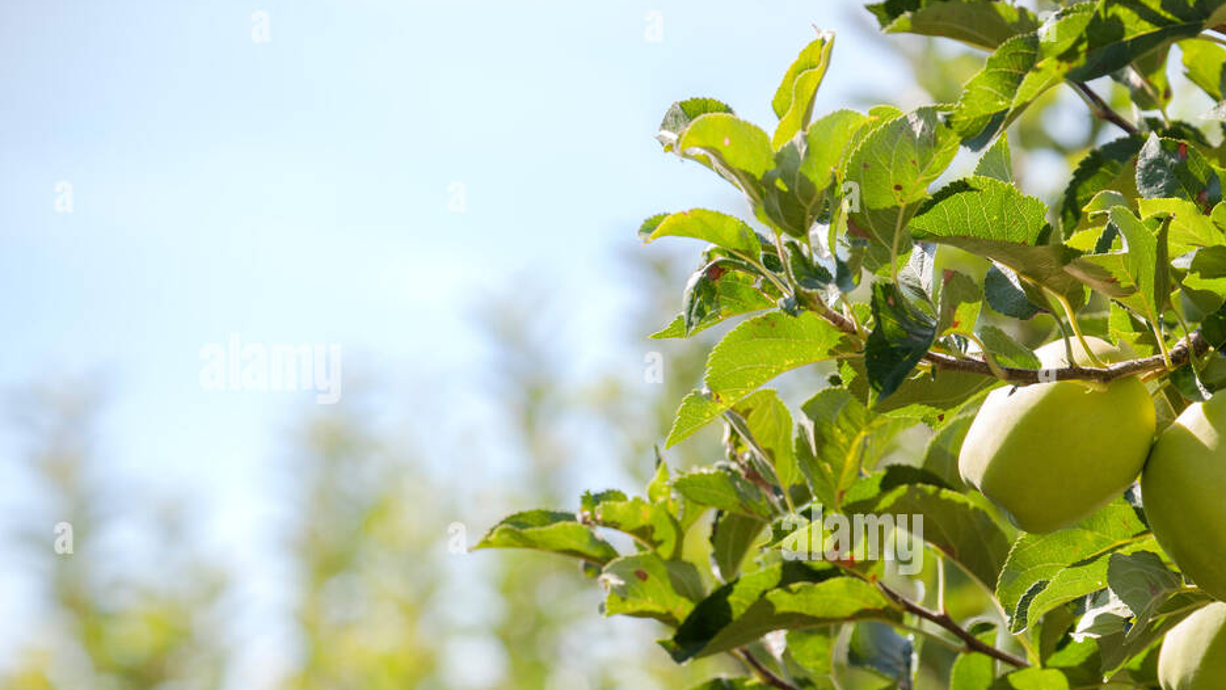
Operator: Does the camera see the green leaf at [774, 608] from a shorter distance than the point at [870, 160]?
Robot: no
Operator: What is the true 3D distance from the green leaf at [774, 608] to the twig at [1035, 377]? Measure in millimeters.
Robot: 158
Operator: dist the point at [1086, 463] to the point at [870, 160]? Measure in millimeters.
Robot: 125
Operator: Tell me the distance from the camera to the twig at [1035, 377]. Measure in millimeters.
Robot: 659
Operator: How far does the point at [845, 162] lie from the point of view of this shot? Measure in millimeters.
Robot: 664
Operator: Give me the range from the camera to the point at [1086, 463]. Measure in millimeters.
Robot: 645
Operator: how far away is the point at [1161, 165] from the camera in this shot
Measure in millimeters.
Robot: 692
